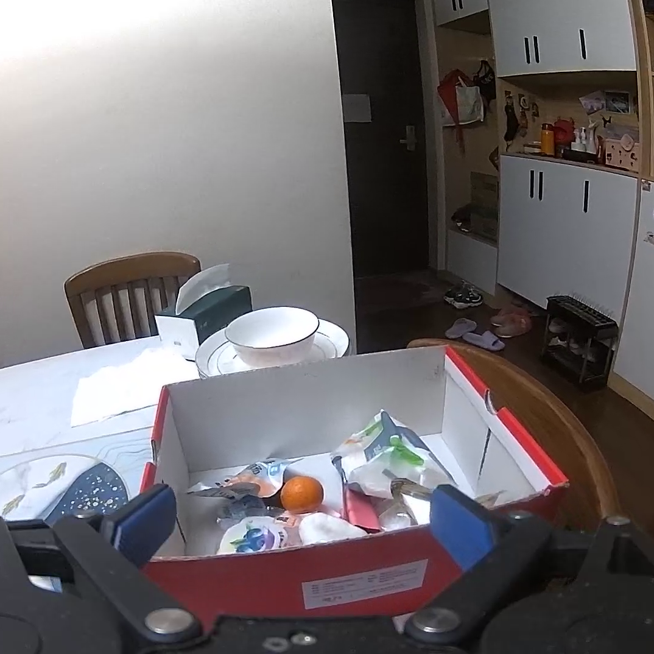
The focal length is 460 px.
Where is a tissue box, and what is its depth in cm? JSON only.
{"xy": [181, 332], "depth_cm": 65.7}
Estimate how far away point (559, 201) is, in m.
1.797
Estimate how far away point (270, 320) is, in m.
0.578
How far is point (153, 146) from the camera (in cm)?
113.8
